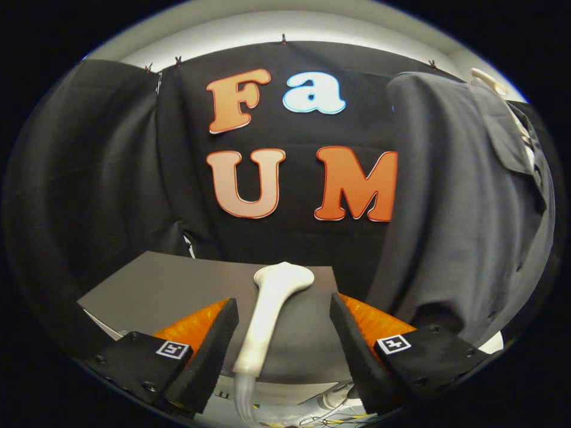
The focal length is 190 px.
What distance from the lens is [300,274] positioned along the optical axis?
35.5 centimetres

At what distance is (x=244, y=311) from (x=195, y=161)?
0.817 meters

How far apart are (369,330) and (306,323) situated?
0.211 meters

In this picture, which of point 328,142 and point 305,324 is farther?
point 328,142

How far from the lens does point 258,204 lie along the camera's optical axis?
0.821m

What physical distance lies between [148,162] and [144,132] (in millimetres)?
180

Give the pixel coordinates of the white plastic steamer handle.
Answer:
(268, 312)

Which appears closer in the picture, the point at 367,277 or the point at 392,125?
the point at 392,125

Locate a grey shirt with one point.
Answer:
[462,207]

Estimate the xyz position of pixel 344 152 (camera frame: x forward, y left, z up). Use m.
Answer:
(0.692, -0.225, 0.273)

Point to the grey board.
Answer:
(165, 289)

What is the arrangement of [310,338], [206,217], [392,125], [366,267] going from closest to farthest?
[310,338], [392,125], [366,267], [206,217]

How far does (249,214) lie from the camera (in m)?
0.843

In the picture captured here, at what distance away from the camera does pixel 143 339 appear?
5.5 centimetres

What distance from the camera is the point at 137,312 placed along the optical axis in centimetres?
23.5

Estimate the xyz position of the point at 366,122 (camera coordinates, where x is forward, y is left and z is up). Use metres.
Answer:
(0.667, -0.332, 0.432)

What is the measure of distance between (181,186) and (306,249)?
69.9cm

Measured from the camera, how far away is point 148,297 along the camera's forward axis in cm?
28.7

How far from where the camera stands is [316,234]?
0.803 metres

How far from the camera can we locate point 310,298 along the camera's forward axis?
12.81 inches
